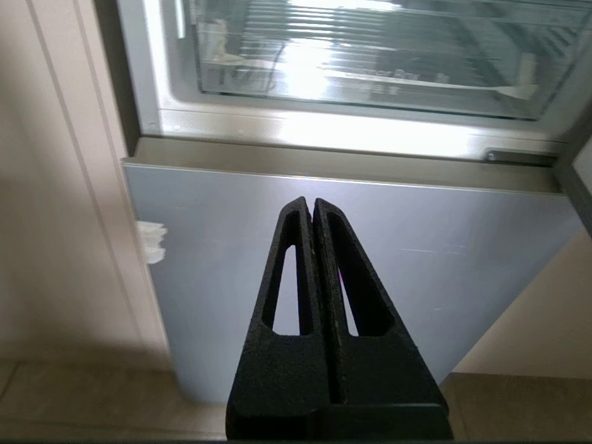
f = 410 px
From the lens, point [226, 344] is about 32.7 inches away.
For point [542, 419] versus point [373, 33], closer to the camera is point [373, 33].
The range from the camera to point [102, 400] is 42.0 inches.
Point [500, 398] sits 45.4 inches from the camera.
Of the two, point [191, 21] and point [196, 136], the farther is point [196, 136].
The real-world distance between point [542, 419] and point [500, 398] is approximately 4.3 inches.
